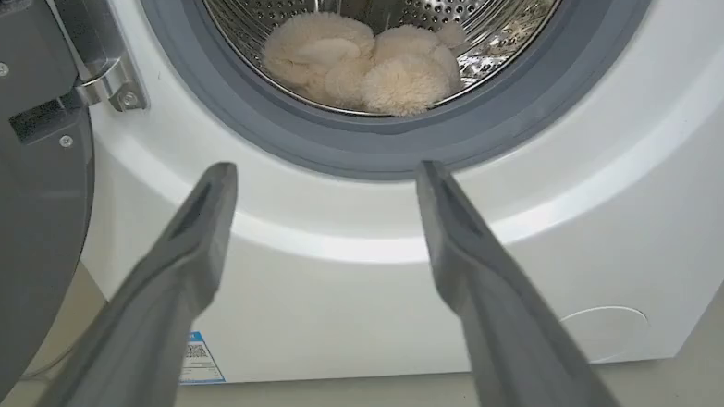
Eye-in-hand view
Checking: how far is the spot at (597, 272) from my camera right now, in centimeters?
Around 44.3 centimeters.
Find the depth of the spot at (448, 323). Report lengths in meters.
About 0.496 meters from the camera.
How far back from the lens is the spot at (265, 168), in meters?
I'd estimate 0.378 meters.
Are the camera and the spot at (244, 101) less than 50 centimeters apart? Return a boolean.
True
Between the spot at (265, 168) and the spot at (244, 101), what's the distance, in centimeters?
Roughly 6.4 centimeters in a straight line.
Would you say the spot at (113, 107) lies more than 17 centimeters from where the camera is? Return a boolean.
True
